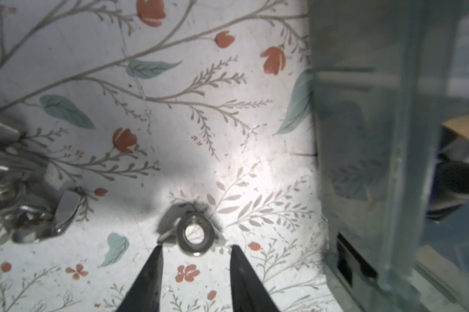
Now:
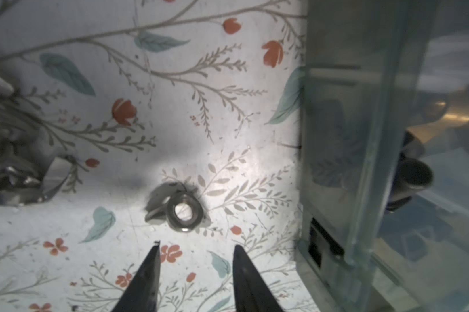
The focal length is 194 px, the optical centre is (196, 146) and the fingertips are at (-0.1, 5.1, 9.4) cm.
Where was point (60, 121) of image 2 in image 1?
[65, 156]
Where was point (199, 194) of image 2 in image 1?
[210, 213]
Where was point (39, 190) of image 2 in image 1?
[52, 224]
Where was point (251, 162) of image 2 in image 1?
[263, 175]
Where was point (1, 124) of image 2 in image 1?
[11, 168]
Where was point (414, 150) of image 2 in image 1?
[459, 150]
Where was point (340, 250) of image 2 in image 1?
[373, 272]
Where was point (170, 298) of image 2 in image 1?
out of view
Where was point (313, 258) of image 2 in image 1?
[343, 274]
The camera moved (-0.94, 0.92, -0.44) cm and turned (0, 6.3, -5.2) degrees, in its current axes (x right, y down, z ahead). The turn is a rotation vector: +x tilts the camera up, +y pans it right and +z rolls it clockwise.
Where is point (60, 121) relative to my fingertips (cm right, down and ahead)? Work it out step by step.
In image 1: (65, 156)
Lens distortion: small
With the camera's turn undone = (65, 156) rotated by (0, -6.3, 5.2) degrees = (31, 143)
Shift in x = 31 - 60 = -29 px
Pixels from centre = 31 - 196 = -165 px
Depth = (focal length * move right - pixels from centre * move ahead) / shift = (194 * (-0.94) - (-165) * (-0.44)) / (-29) = (-182.36 - 72.6) / (-29) = -254.96 / (-29) = 8.8 cm
Right of the camera = (x - centre x) * depth / focal length = (60 - 196) * 8.8 / 194 = -6.2 cm
Down from the camera = (y - centre y) * depth / focal length = (121 - 146) * 8.8 / 194 = -1.1 cm
Offset = (right, down, depth) - fingertips = (-6.2, -1.1, 8.8) - (-0.1, 5.1, 9.4) = (-6.1, -6.2, -0.6) cm
Between the fingers? no
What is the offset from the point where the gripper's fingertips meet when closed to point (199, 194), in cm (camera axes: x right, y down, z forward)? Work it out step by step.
In image 1: (210, 213)
Lens distortion: small
With the camera's turn undone = (210, 213) rotated by (0, -6.3, 5.2) degrees = (183, 213)
Shift in y = 213 - 194 = 19 px
Pixels from centre = 213 - 146 = 67 px
Depth = (focal length * move down - pixels from centre * move ahead) / shift = (194 * 0.92 - 67 * (-0.44)) / 19 = (178.48 - (-29.48)) / 19 = 207.96 / 19 = 10.9 cm
Right of the camera: about 0.2 cm
Down from the camera: about 2.5 cm
Offset = (right, down, depth) - fingertips = (0.2, 2.5, 10.9) - (-0.1, 5.1, 9.4) = (0.3, -2.6, 1.5) cm
Between the fingers? no
